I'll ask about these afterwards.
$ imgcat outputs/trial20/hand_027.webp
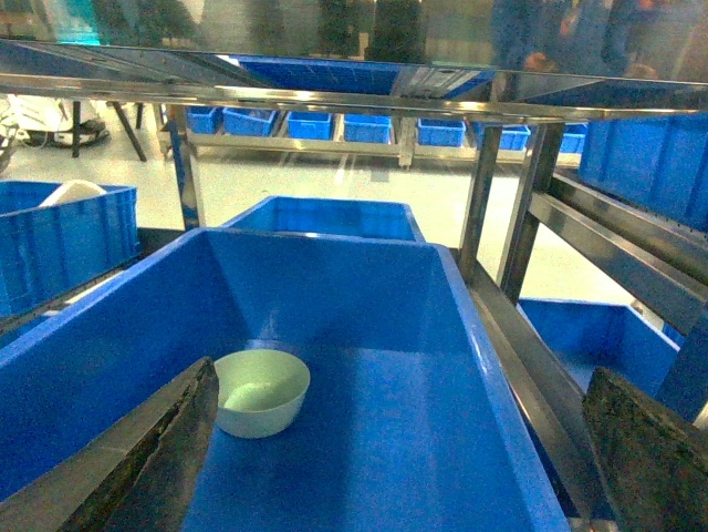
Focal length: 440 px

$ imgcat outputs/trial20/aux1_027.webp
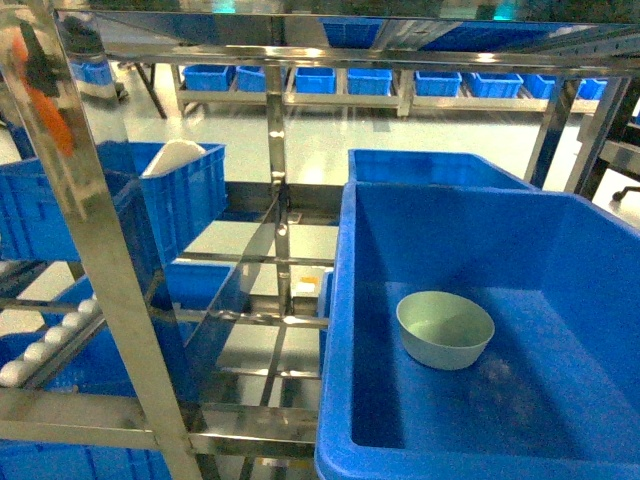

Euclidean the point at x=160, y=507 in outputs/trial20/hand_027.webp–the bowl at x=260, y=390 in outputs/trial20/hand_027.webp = 19.2 inches.
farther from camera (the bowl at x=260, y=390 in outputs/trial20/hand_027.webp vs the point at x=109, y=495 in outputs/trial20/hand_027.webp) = The bowl at x=260, y=390 in outputs/trial20/hand_027.webp.
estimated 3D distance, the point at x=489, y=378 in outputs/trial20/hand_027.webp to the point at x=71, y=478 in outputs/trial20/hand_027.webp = 11.2 inches.
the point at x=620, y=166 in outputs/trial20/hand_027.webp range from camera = 34.0 inches.
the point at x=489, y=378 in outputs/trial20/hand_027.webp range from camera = 12.4 inches.
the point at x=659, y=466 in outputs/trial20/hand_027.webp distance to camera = 3.0 inches.
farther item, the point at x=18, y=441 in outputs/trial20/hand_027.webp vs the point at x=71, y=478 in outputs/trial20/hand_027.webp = The point at x=18, y=441 in outputs/trial20/hand_027.webp.
